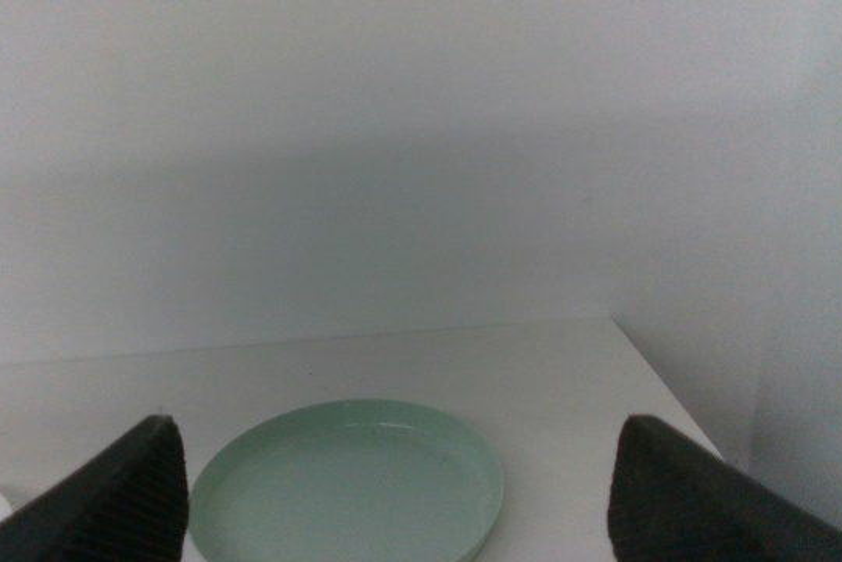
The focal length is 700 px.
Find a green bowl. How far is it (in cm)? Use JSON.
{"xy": [359, 481], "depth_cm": 45.6}
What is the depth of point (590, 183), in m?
0.62
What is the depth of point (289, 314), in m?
0.67
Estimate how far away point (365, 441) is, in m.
0.50
